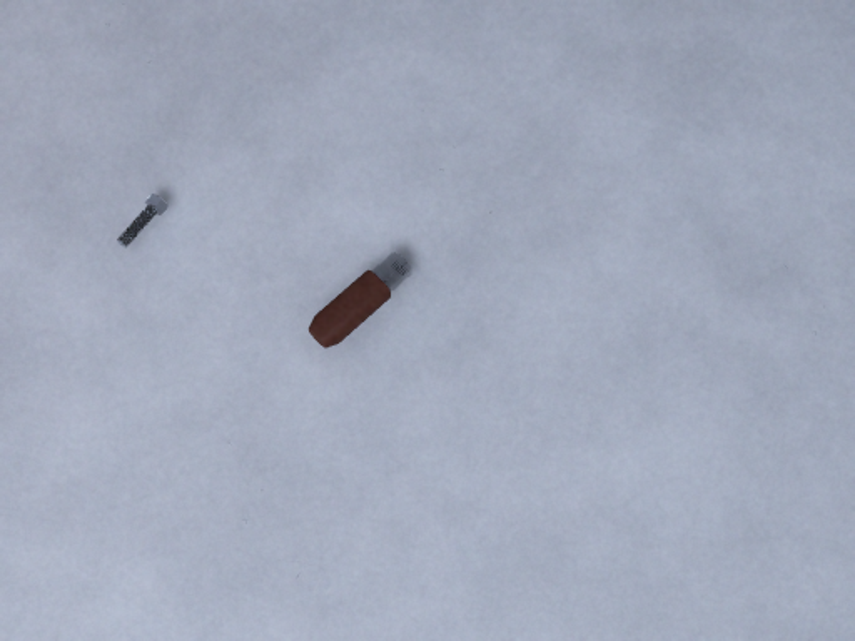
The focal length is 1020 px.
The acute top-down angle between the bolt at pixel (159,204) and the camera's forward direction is 31°.
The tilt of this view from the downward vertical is 22°.
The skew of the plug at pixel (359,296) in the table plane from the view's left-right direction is 45°.
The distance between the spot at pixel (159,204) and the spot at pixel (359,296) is 0.106 m.
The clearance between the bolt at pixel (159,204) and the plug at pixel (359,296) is 0.090 m.
